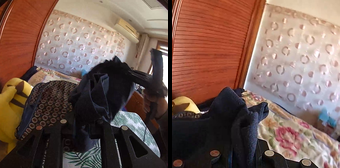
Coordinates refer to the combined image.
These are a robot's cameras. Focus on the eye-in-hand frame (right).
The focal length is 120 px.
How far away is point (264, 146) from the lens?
82 millimetres

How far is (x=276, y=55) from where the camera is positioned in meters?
1.822

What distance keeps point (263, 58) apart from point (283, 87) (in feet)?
1.793

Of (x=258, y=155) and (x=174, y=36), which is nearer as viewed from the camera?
(x=258, y=155)

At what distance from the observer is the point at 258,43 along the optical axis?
1942 millimetres

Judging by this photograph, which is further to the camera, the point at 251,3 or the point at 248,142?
the point at 251,3

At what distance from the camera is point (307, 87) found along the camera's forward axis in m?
1.648

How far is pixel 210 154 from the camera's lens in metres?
0.065

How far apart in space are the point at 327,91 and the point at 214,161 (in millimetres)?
1774

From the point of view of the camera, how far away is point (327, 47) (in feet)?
4.666

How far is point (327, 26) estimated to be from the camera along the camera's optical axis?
1.363 meters

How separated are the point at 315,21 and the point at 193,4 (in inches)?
62.21

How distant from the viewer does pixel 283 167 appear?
0.188ft

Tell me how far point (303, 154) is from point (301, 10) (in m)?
1.819

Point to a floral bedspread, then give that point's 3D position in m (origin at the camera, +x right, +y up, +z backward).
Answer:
(297,138), at (0.333, -0.406, -0.839)

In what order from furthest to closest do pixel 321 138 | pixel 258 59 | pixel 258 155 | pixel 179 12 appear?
pixel 258 59 > pixel 321 138 > pixel 179 12 > pixel 258 155

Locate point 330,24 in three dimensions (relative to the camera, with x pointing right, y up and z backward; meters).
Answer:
(1.057, 0.874, -1.339)

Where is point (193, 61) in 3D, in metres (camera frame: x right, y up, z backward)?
(-0.386, 0.154, -0.685)
